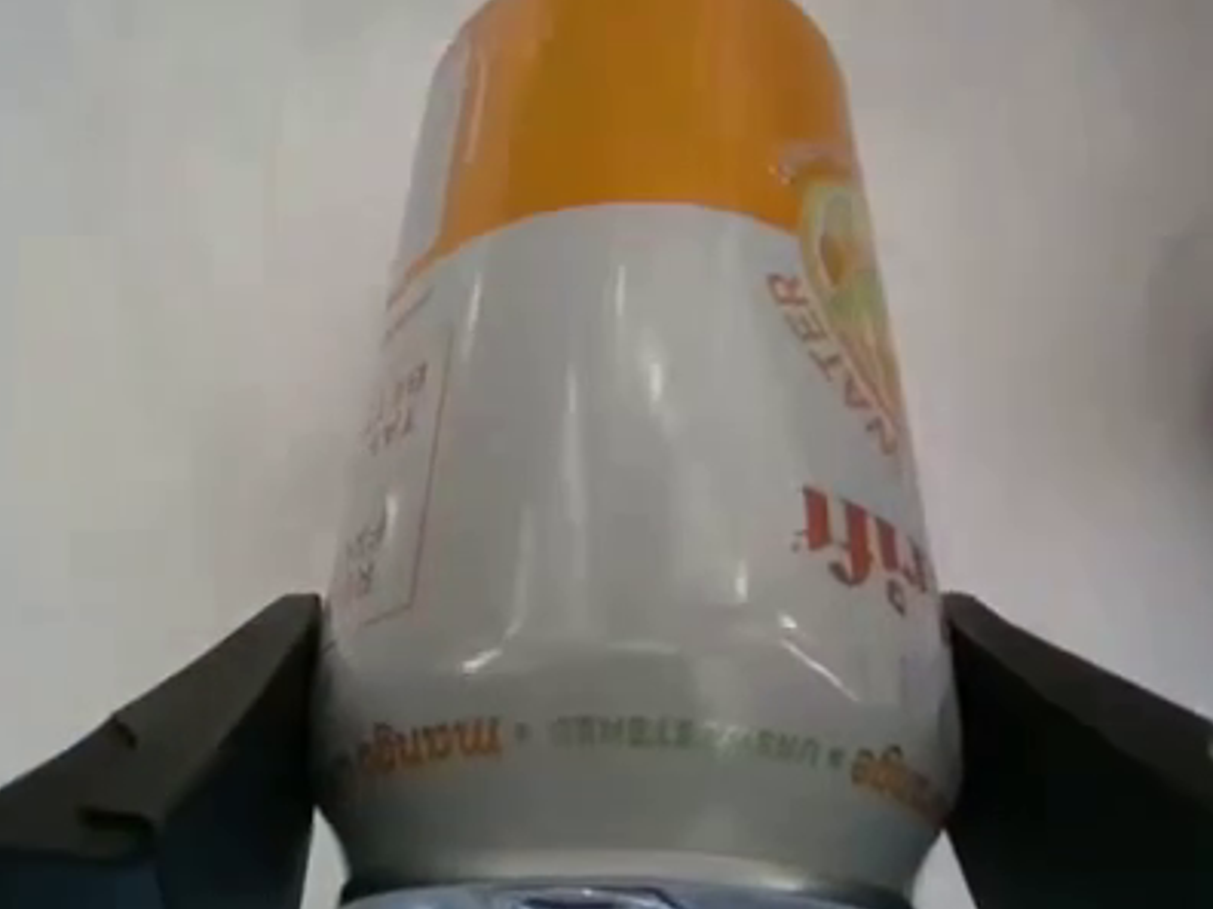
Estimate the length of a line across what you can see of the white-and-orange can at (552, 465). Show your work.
True size: about 5.9 cm
Edge pixels: (353, 465), (914, 465)
Size in pixels = 914 - 353 = 561 px
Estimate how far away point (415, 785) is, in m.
0.08
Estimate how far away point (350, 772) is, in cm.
8.6
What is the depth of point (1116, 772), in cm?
7.5
